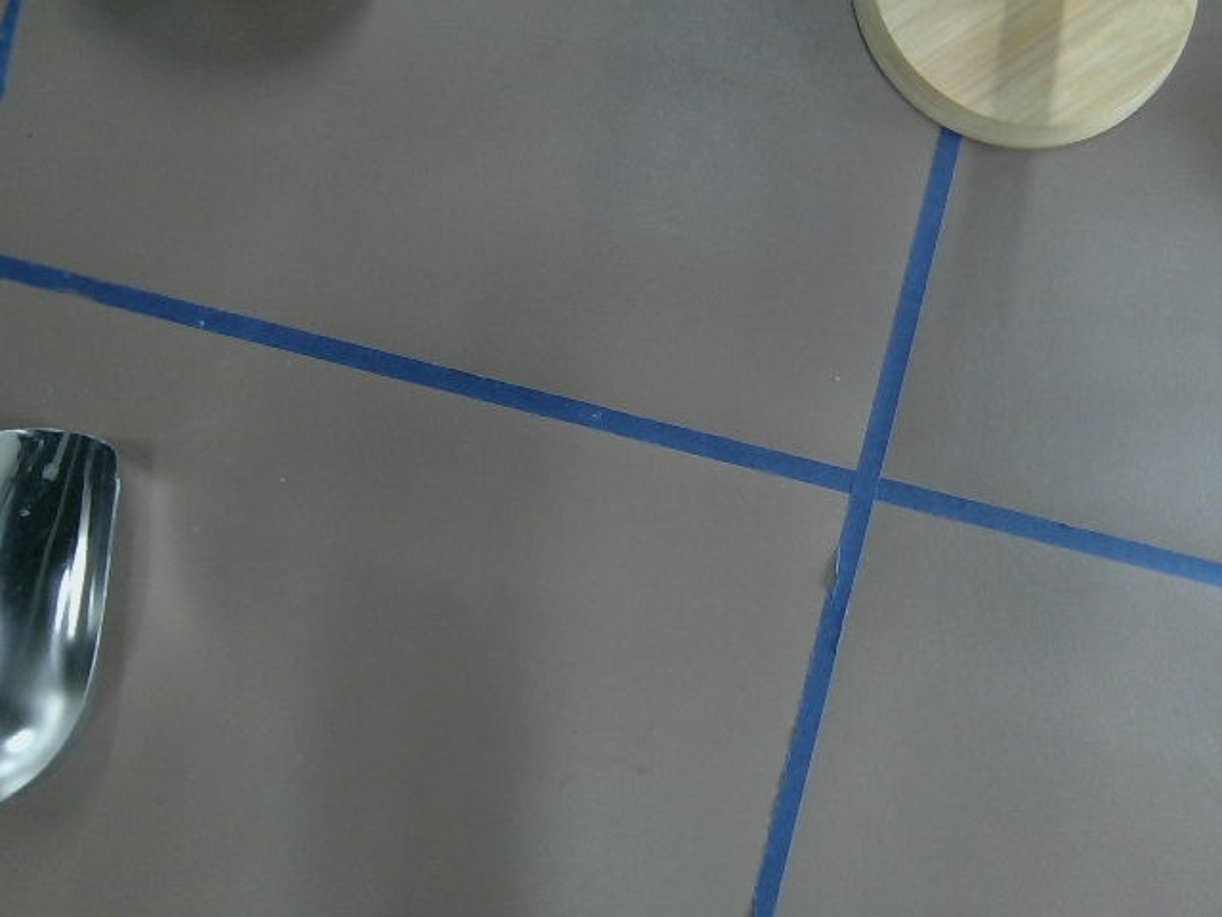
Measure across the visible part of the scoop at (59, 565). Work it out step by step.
Physical size ~ 12.7 cm
Edge pixels: (59, 432), (59, 755)
Apparent size = 755 - 432 = 323 px
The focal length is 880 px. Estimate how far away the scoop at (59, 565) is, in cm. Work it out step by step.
Depth = focal length * physical size / apparent size = 880 * 12.7 / 323 = 34.6 cm
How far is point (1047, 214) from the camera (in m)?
0.382
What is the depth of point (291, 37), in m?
0.377
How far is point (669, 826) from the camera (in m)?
0.367
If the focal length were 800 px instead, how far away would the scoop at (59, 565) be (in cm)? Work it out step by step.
Depth = focal length * physical size / apparent size = 800 * 12.7 / 323 = 31.5 cm
